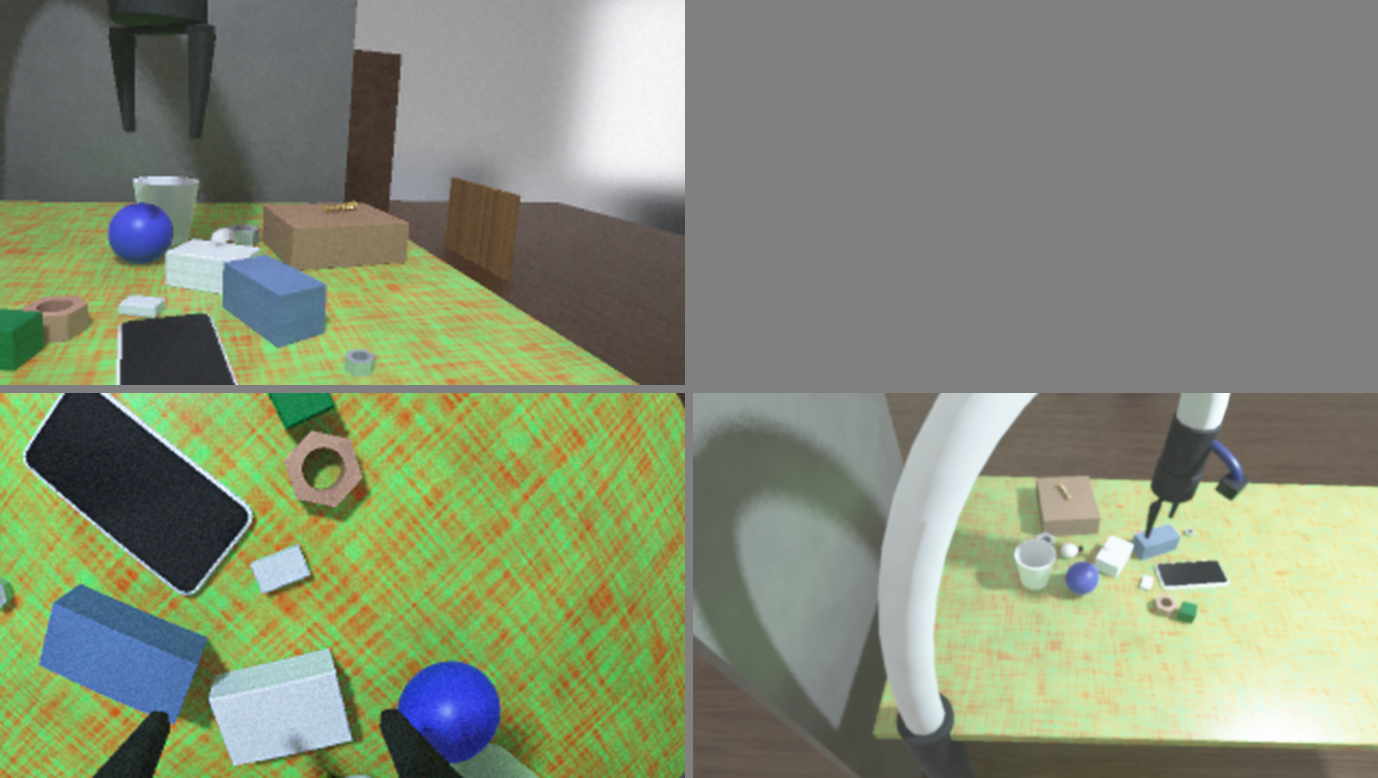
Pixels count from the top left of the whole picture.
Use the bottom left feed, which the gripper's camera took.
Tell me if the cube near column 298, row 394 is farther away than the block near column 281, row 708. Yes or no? No.
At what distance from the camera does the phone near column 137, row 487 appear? Approximately 25 centimeters.
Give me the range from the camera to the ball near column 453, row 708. Approximately 26 centimeters.
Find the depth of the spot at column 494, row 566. Approximately 31 centimeters.
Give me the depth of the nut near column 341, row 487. Approximately 26 centimeters.
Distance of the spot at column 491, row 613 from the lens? Approximately 32 centimeters.
